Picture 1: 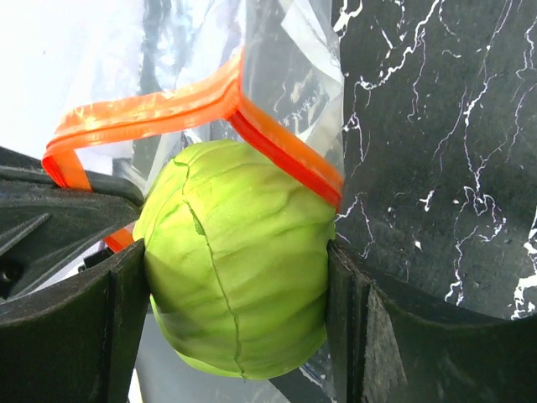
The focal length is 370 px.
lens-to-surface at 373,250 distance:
306mm
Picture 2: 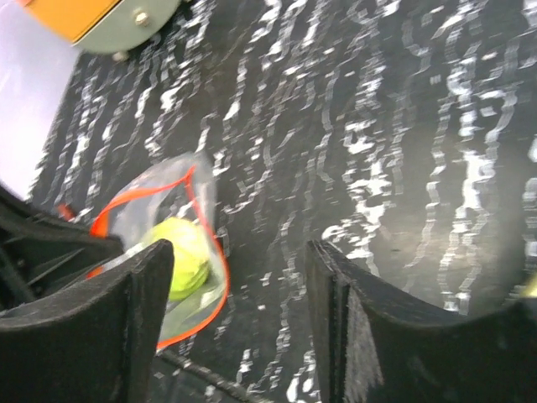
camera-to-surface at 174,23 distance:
616mm
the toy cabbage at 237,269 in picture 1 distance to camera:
113mm
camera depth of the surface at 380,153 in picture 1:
295mm
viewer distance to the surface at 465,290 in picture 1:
257mm
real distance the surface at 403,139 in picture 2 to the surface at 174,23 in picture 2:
436mm
